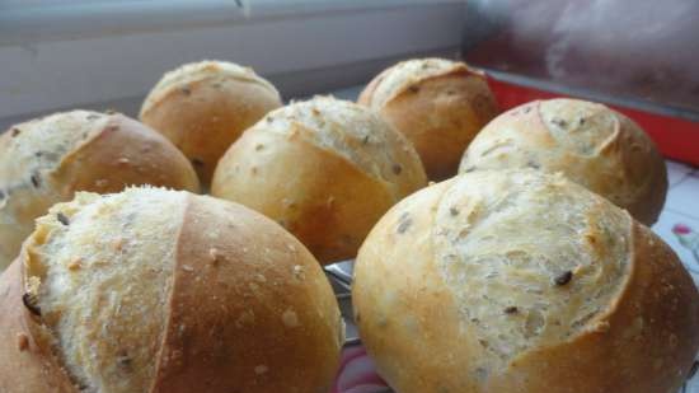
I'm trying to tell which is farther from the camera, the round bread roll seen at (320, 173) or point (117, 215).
the round bread roll seen at (320, 173)
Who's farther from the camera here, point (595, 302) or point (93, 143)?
point (93, 143)
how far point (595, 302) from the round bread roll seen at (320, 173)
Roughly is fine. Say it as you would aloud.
thirteen centimetres
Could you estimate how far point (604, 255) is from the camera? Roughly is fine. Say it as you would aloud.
thirty-two centimetres
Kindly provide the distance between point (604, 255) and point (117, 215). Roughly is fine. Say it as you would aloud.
fifteen centimetres
